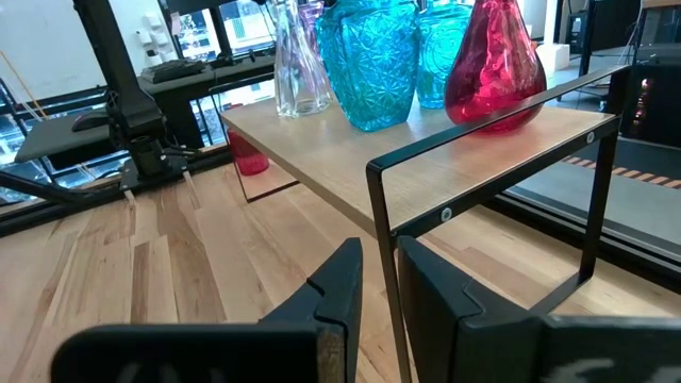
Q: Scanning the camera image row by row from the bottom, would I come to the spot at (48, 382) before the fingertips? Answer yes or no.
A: yes
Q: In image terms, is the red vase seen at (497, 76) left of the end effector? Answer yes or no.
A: no
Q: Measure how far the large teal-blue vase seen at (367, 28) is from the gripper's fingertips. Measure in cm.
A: 20.2 centimeters
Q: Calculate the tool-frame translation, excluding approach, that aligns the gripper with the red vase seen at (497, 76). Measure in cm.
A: 8.8 centimeters right; 4.7 centimeters up
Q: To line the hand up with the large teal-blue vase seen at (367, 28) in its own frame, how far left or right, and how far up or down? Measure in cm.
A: 0.4 centimeters right; 8.0 centimeters up
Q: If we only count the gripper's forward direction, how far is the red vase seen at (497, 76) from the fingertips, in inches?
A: 5.7 inches
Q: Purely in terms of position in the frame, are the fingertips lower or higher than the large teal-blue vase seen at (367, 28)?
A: lower
